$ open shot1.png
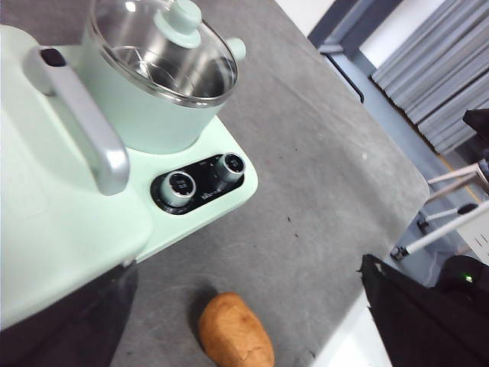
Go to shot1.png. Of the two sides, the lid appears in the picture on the left.
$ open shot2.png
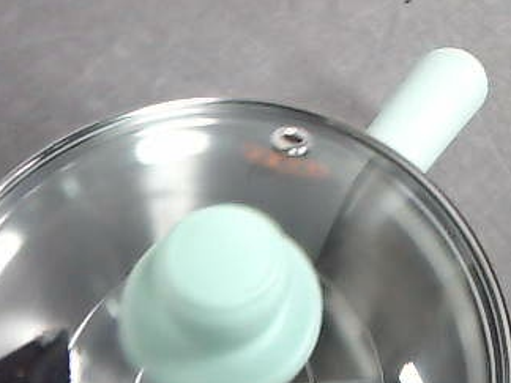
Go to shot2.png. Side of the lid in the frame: right.
